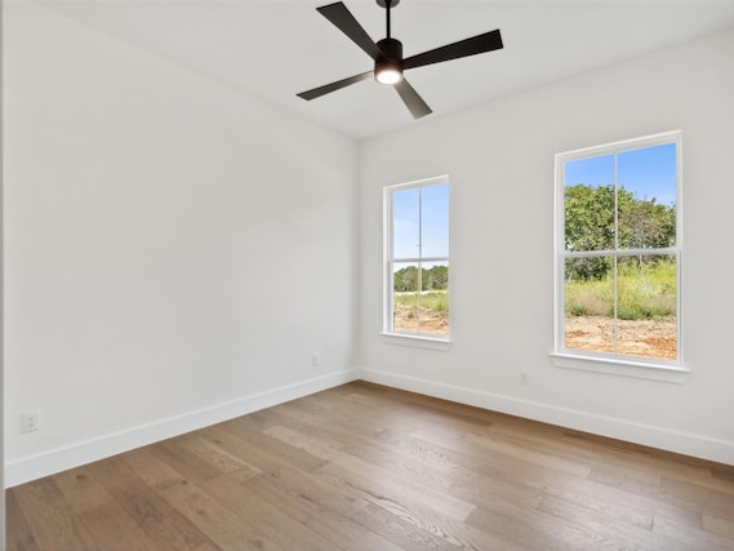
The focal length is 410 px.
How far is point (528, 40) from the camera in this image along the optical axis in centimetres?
284

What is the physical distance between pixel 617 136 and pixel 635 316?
4.54ft

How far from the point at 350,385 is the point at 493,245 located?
2.18 metres

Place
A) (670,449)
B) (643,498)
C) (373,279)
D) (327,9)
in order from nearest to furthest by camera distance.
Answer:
(327,9) < (643,498) < (670,449) < (373,279)

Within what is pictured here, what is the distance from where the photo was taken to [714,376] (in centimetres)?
274

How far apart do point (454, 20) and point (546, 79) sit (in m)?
1.17

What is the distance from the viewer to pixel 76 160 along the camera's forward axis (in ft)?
8.73

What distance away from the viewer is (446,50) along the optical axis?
7.27 feet

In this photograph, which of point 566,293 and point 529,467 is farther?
point 566,293

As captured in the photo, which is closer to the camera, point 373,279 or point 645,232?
point 645,232

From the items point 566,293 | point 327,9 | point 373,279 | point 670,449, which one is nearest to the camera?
point 327,9

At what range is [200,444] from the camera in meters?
2.98

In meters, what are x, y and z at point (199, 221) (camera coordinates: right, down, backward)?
(-1.36, -0.44, -3.29)

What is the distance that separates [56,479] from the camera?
8.10ft

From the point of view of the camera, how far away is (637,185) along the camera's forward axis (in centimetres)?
311

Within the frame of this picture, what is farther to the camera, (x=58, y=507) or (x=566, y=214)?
(x=566, y=214)

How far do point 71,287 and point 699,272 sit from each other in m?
4.19

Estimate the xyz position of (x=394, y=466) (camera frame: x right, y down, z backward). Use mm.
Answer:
(178, 1249, -2657)

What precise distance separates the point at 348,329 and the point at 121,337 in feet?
7.85

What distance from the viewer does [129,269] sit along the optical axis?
9.50 feet

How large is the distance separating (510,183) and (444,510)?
2.68 m

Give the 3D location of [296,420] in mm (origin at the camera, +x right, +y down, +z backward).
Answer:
(-606, 1237, -3471)

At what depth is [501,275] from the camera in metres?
3.69
